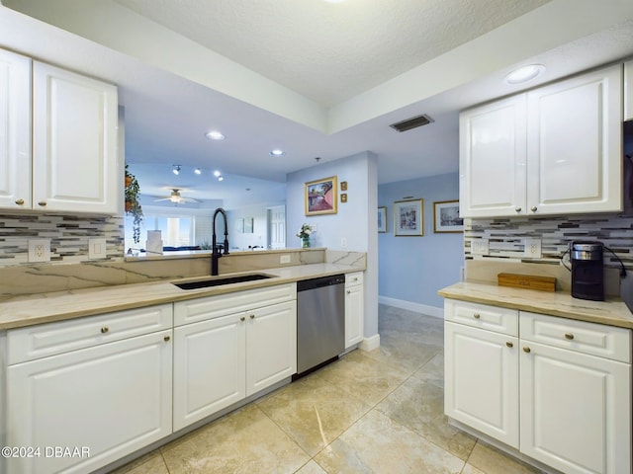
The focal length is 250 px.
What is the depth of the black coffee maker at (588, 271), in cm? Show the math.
Edges: (586, 241), (587, 300)
Real size ≈ 33.1 cm
Size in pixels = √((587 − 586)² + (300 − 241)²) = 59 px
Depth = focal length × real size / size in pixels = 250 × 33.1 / 59 = 140.3 cm
